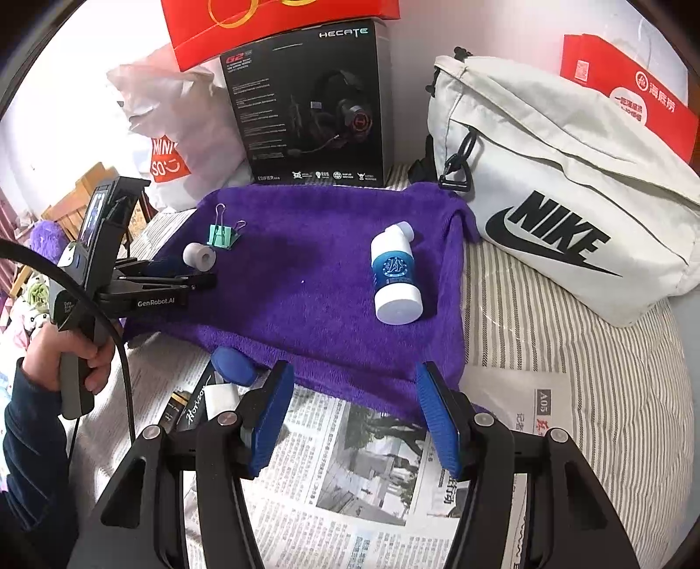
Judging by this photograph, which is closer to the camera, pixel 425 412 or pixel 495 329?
pixel 425 412

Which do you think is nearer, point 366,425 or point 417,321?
point 366,425

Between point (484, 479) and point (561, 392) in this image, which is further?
point (561, 392)

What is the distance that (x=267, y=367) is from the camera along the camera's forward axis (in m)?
0.174

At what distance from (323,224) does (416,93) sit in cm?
24.4

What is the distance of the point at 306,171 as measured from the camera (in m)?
0.353

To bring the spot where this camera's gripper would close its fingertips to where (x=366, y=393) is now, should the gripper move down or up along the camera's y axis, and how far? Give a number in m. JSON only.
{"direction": "down", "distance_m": 0.021}

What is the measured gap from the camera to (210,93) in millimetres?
269

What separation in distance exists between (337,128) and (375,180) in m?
0.090

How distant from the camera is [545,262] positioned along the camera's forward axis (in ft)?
0.693

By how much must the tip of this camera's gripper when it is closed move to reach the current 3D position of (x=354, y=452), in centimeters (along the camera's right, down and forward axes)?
(-0.3, 6.6, 3.1)

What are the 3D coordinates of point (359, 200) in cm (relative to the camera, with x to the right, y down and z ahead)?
(0.3, -11.0, 28.5)

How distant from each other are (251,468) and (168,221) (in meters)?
0.473

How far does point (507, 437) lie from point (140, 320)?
1.046ft

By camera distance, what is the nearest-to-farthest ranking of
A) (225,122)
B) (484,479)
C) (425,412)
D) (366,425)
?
(484,479) → (425,412) → (366,425) → (225,122)

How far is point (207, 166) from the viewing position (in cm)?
31.9

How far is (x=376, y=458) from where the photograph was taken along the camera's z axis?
157 mm

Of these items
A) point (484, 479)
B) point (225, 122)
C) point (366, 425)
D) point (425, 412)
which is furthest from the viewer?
point (225, 122)

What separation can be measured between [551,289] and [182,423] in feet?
1.186

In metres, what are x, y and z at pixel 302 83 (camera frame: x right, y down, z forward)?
(-0.065, -0.260, 0.243)

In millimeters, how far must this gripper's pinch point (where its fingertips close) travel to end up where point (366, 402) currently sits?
51

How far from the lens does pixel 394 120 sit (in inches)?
13.44

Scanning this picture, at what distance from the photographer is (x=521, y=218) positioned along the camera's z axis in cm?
20.3

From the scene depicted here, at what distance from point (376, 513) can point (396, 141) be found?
18.03 inches

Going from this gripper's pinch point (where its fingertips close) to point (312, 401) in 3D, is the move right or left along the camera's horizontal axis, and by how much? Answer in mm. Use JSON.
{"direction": "left", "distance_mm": 33}

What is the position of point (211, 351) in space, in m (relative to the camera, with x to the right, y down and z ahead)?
(-0.118, 0.042, 0.193)

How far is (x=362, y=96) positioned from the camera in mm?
247
